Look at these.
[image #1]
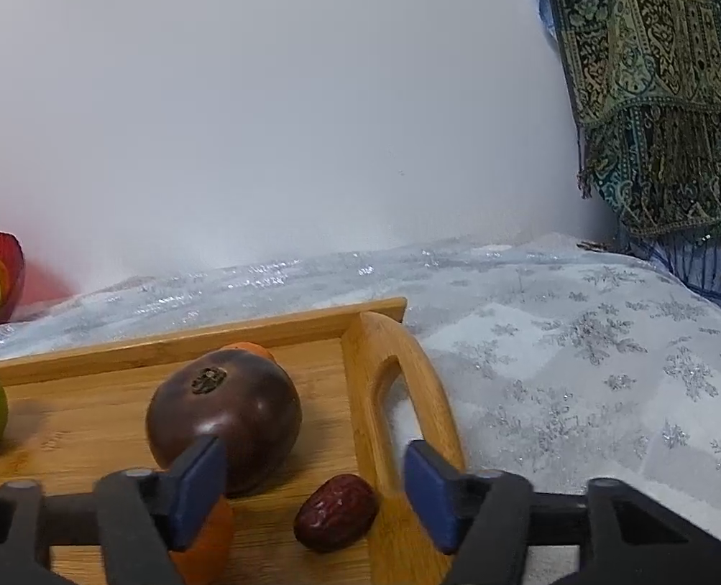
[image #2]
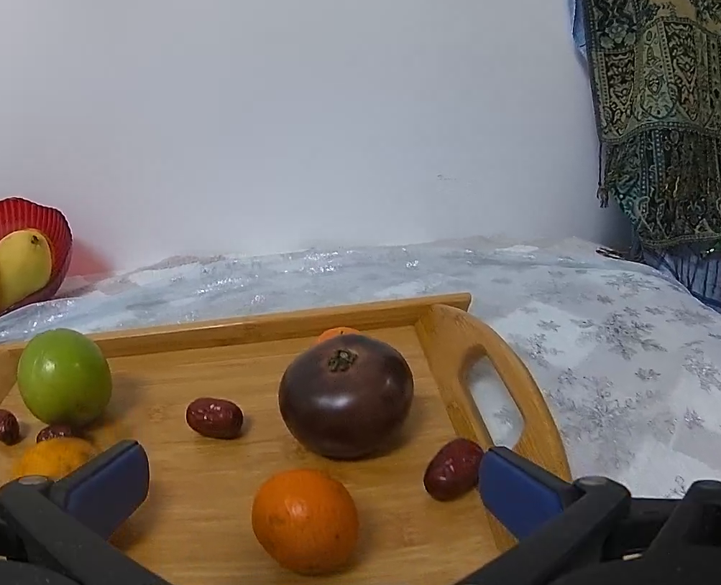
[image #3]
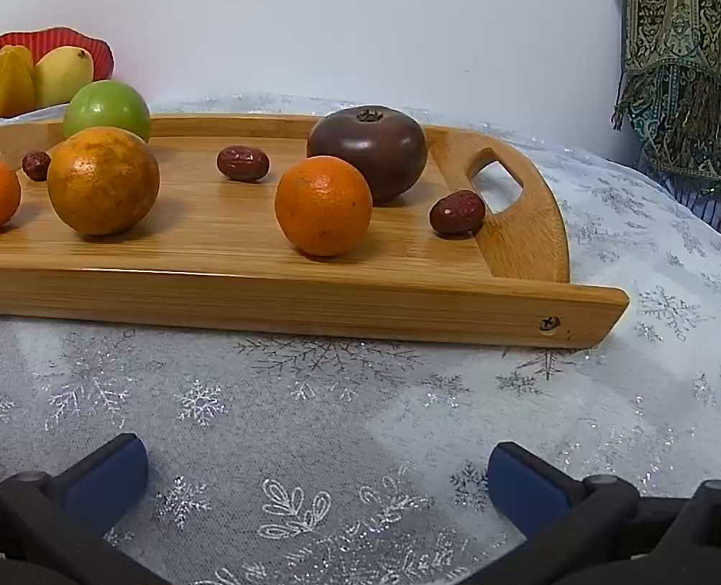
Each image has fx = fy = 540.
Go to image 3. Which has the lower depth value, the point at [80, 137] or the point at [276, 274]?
Looks like the point at [276, 274].
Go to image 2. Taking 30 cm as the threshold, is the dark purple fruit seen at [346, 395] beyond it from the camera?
nope
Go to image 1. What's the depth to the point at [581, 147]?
59.7 cm or so.
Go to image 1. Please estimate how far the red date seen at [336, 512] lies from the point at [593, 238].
About 64.2 cm, straight-line.
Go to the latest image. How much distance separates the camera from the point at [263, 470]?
14.7 cm, roughly.
